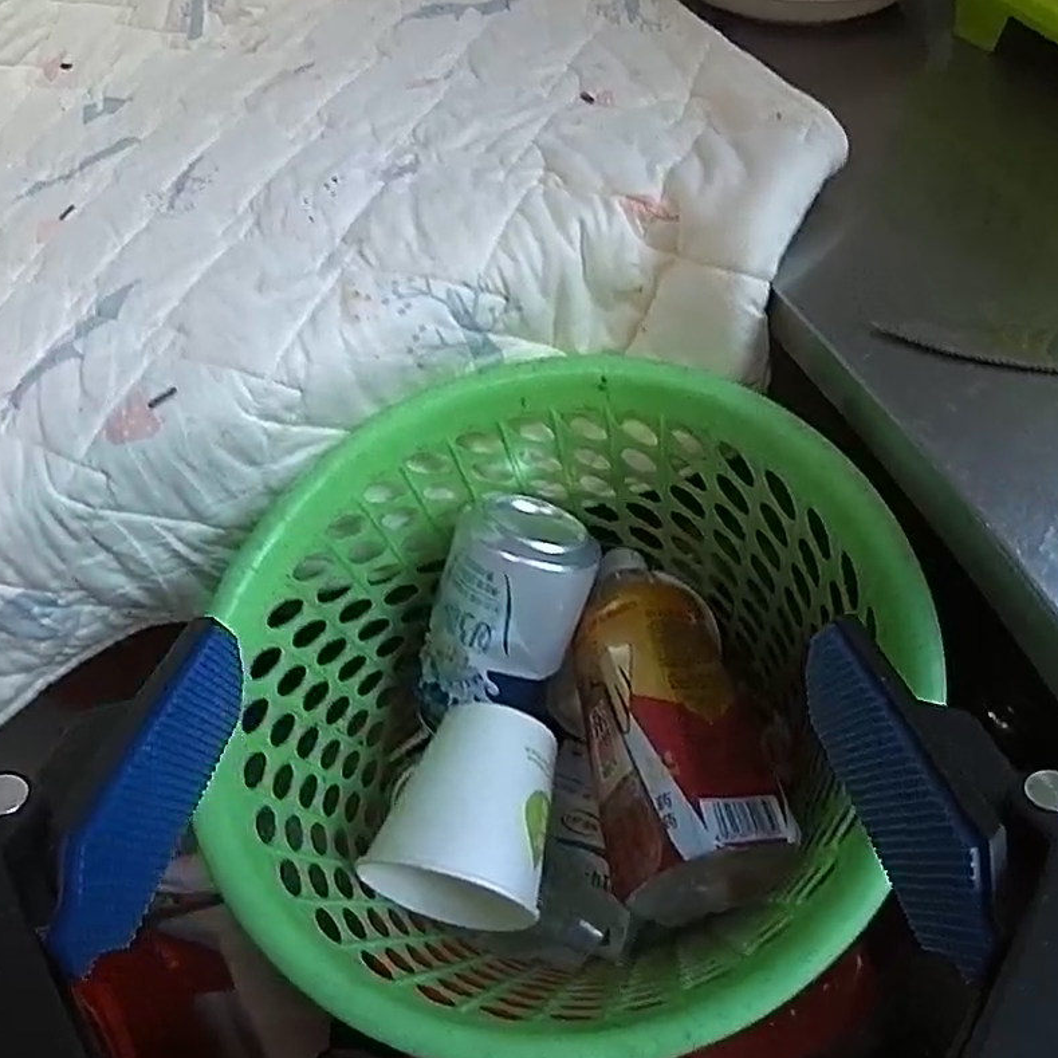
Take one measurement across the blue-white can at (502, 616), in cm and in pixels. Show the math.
Real size: about 6.1 cm
Edges: (435, 596), (570, 637)
Size in pixels = sqrt((570 - 435)^2 + (637 - 596)^2) = 141 px
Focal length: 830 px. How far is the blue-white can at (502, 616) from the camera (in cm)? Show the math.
Distance = focal length * real size / size in pixels = 830 * 6.1 / 141 = 35.9 cm
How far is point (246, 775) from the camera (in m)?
0.285
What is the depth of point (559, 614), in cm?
34.6
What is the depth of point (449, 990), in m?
0.239
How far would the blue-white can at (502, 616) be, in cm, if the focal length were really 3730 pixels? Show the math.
Distance = focal length * real size / size in pixels = 3730 * 6.1 / 141 = 161.4 cm
